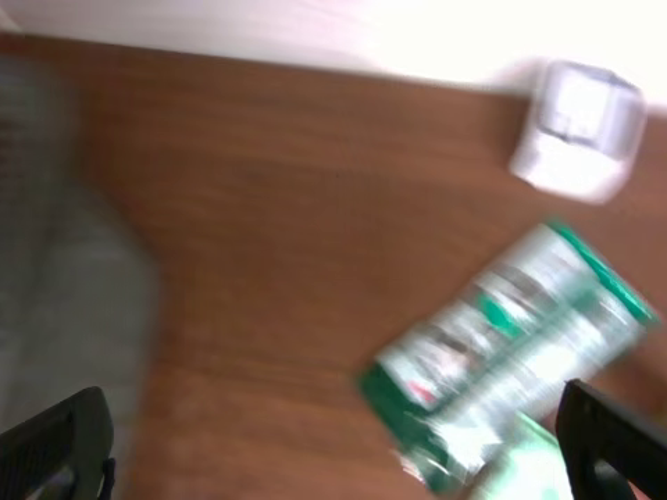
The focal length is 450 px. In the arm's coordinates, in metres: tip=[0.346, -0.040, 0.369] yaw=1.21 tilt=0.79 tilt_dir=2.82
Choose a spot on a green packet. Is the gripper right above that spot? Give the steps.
Green packet: at (548, 317)
Where the gripper would land: (347, 409)
Error right in the image: about 0.206 m
Error up in the image: about 0.092 m
Image right, in the arm's axes = (cos(yaw), sin(yaw)) = (cos(1.21), sin(1.21)) = (0.353, 0.936)
Image up, in the arm's axes = (-sin(yaw), cos(yaw)) = (-0.936, 0.353)
Move = error right * image right + error up * image up = 0.206 * (0.353, 0.936) + 0.092 * (-0.936, 0.353) = (-0.013, 0.225) m
New position = tip + move = (0.346, -0.040) + (-0.013, 0.225) = (0.333, 0.185) m
Length of the move = sqrt((-0.013)^2 + 0.225^2) = 0.225 m
Lined up (within 0.02 m)? 0.225 >= 0.02, so no
